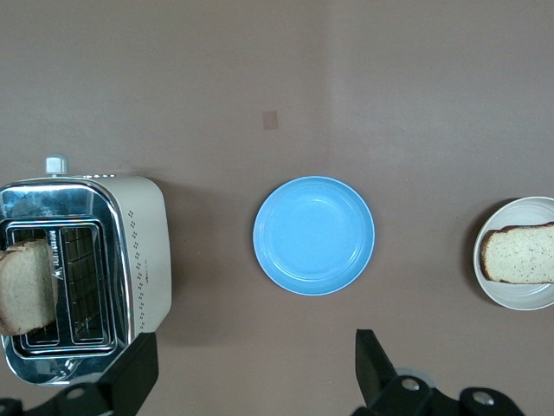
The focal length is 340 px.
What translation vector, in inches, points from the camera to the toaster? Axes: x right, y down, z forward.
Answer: (-7.8, 0.5, 14.7)
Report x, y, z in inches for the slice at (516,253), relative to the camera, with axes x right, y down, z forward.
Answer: (15.7, 2.8, 22.1)
